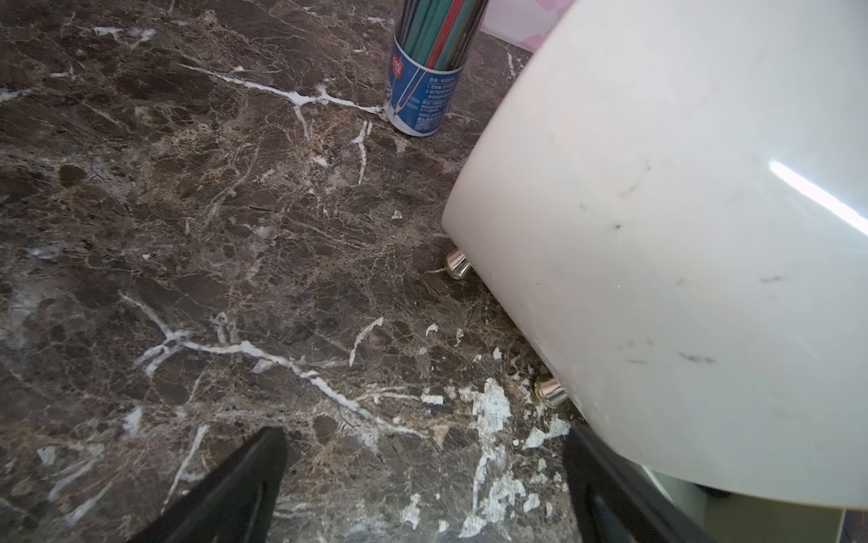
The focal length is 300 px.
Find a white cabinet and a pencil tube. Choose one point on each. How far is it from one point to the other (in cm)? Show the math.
White cabinet: at (681, 235), depth ≈ 9.4 cm
Pencil tube: at (420, 88), depth ≈ 26.4 cm
Gap across the image ≈ 16.0 cm
Depth gap = 26.4 − 9.4 = 17.0 cm
Straight-line distance = √(gap across the image² + depth gap²) = √(16.0² + 17.0²) = 23.3 cm
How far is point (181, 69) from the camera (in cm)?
27.2
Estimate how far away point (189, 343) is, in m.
0.21
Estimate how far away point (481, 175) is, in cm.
14.9
